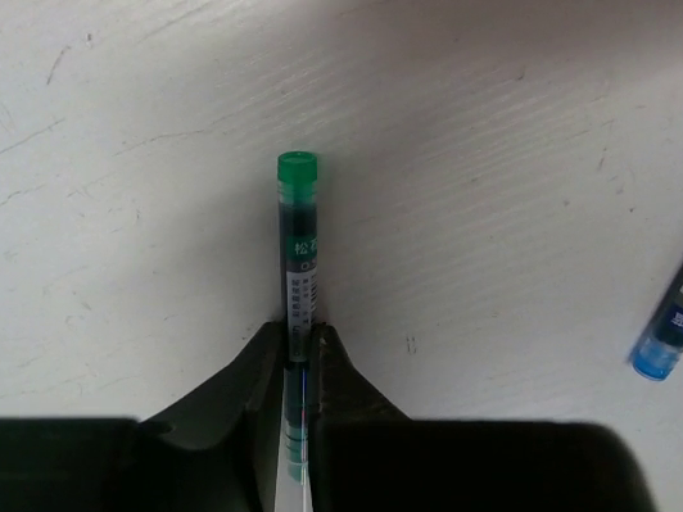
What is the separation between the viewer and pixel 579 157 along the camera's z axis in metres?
0.122

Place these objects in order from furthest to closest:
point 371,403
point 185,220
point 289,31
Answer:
point 185,220
point 289,31
point 371,403

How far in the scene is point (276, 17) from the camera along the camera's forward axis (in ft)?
0.353

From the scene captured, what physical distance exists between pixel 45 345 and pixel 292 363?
7.8 cm

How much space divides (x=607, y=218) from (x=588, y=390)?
59 mm

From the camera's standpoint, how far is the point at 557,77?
0.373 feet

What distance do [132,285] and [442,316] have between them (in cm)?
8.8

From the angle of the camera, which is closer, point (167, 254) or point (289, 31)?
point (289, 31)

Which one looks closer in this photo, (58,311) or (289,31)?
(289,31)

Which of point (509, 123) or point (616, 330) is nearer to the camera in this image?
point (509, 123)

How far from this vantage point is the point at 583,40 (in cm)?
11.0

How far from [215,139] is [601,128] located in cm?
9.0

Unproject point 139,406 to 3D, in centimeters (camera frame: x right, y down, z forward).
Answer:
(-6.7, 5.0, 16.2)

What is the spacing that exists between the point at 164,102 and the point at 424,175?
6.3 centimetres

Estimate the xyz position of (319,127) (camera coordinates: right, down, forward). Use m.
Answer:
(-0.005, -0.030, 0.119)

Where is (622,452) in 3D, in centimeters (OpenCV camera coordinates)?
(1.9, 1.3, 3.4)

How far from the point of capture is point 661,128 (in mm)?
119

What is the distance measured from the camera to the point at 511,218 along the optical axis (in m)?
0.130

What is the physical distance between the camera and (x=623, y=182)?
12.6cm

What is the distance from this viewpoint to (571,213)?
0.130 meters

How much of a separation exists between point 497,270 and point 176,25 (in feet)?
0.322

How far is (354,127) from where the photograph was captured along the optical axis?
0.390ft

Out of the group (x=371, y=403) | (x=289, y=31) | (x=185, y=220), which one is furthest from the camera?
(x=185, y=220)
